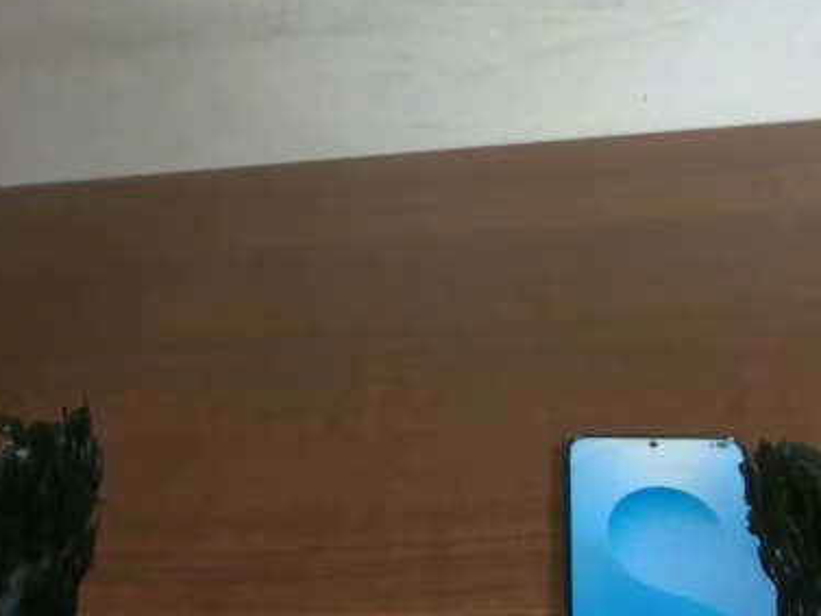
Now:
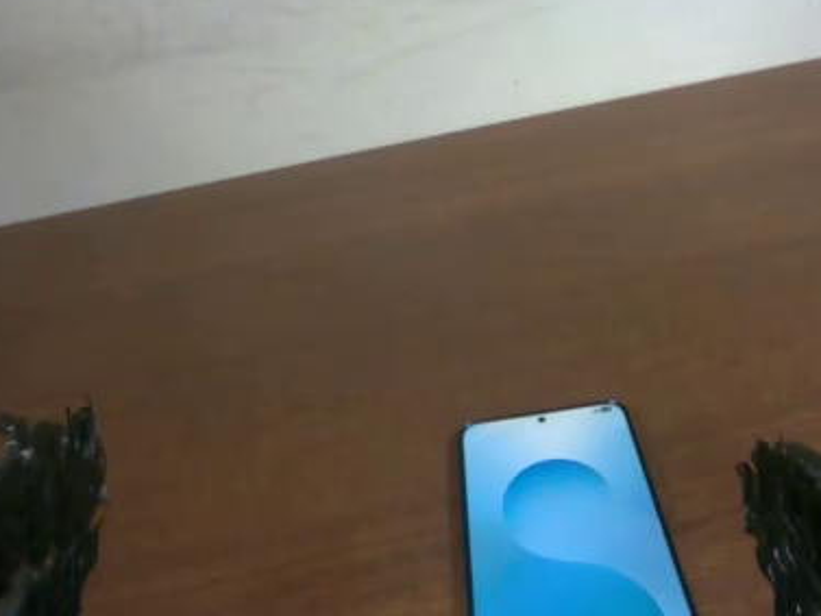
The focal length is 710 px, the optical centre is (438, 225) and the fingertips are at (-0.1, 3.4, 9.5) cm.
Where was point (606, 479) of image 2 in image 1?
[718, 517]
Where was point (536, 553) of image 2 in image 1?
[639, 579]
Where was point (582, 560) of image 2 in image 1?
[687, 595]
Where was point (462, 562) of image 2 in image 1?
[562, 574]
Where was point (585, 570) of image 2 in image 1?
[689, 605]
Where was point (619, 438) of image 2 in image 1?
[735, 477]
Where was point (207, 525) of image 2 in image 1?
[308, 494]
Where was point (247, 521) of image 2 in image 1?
[346, 496]
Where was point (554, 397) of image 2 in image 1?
[661, 424]
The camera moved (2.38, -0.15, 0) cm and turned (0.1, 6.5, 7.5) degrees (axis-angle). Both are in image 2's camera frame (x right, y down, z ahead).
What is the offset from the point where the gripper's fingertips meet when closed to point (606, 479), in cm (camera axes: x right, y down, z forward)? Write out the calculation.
In image 1: (718, 517)
Lens distortion: small
Corrected for the turn = (718, 517) rotated by (-0.1, -6.5, -7.5) degrees = (663, 474)
Disparity in x = 663 - 606 = 57 px
Pixels from centre = 663 - 438 = 225 px
Depth = (focal length * move right - pixels from centre * move ahead) / disparity = (710 * 2.38 - 225 * 0) / 57 = (1689.8 - 0) / 57 = 1689.8 / 57 = 29.6 cm
Right of the camera = (x - centre x) * depth / focal length = (606 - 438) * 29.6 / 710 = 7.0 cm
Down from the camera = (y - centre y) * depth / focal length = (479 - 225) * 29.6 / 710 = 10.6 cm
Offset = (right, down, depth) - fingertips = (7.0, 10.6, 29.6) - (-0.1, 3.4, 9.5) = (7.1, 7.2, 20.1) cm
Between the fingers? no
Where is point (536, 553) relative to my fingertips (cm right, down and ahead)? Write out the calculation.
In image 1: (639, 579)
Lens distortion: small
Corrected for the turn = (639, 579) rotated by (-0.1, -6.5, -7.5) degrees = (598, 547)
Disparity in x = 598 - 536 = 62 px
Pixels from centre = 598 - 438 = 160 px
Depth = (focal length * move right - pixels from centre * move ahead) / disparity = (710 * 2.38 - 160 * 0) / 62 = (1689.8 - 0) / 62 = 1689.8 / 62 = 27.3 cm
Right of the camera = (x - centre x) * depth / focal length = (536 - 438) * 27.3 / 710 = 3.8 cm
Down from the camera = (y - centre y) * depth / focal length = (553 - 225) * 27.3 / 710 = 12.6 cm
Offset = (right, down, depth) - fingertips = (3.8, 12.6, 27.3) - (-0.1, 3.4, 9.5) = (3.9, 9.2, 17.8) cm
Between the fingers? no
